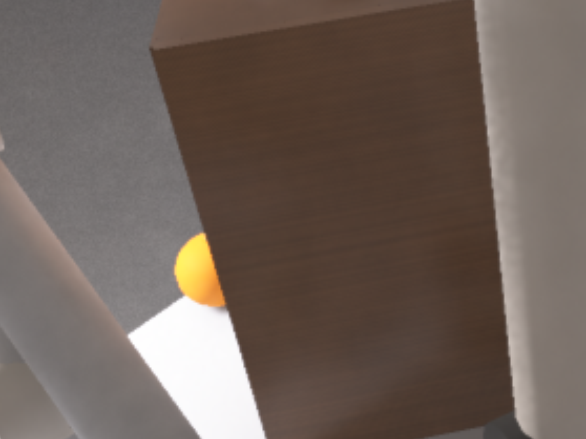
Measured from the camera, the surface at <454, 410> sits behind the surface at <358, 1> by 182mm.
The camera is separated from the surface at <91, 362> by 675mm.
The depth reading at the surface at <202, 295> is 1028mm.
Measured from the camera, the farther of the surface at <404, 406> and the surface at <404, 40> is the surface at <404, 406>.
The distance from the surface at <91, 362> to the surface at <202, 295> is 356mm.
